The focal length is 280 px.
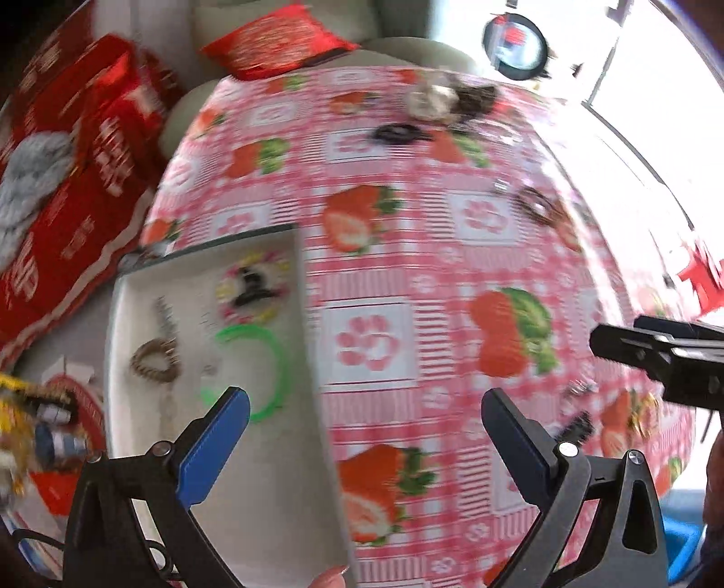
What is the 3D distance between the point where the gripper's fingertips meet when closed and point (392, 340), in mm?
89

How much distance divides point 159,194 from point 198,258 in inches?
6.61

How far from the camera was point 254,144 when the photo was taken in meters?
0.313

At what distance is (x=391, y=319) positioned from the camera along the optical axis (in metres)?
0.223

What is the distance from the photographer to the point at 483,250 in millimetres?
246

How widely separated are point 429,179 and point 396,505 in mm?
314

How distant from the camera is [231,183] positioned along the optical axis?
28.6 centimetres

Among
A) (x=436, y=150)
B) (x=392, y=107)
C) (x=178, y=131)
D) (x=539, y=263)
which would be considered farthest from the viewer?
(x=178, y=131)

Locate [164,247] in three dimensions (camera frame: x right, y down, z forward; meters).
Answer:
(-0.231, -0.072, 0.256)

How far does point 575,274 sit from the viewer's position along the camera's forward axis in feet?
0.776

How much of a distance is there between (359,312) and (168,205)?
0.295m

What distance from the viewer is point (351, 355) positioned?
213 mm

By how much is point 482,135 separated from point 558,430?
377 mm

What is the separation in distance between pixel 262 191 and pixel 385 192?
0.136 meters

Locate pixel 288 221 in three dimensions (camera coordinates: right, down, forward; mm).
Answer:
(-76, -87, 261)

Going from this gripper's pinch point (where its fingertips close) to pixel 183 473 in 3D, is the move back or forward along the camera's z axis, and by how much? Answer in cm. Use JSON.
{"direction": "back", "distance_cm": 7.4}

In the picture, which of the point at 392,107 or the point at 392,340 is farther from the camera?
the point at 392,107

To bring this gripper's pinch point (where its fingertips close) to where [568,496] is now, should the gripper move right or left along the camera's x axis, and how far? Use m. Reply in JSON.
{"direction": "right", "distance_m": 0.051}

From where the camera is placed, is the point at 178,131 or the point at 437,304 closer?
the point at 437,304

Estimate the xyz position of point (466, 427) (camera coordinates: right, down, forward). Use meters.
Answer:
(0.078, 0.091, 0.191)

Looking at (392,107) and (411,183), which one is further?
(392,107)

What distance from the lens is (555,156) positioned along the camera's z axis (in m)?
0.309

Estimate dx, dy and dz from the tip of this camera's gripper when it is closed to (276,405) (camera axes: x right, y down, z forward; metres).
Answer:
(-0.066, 0.038, 0.063)

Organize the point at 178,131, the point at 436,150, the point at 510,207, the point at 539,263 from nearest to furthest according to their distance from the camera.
the point at 539,263
the point at 510,207
the point at 436,150
the point at 178,131

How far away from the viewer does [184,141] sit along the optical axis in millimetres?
303

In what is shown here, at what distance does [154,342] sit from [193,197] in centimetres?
19.2

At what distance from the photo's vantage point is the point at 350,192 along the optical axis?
0.892 feet
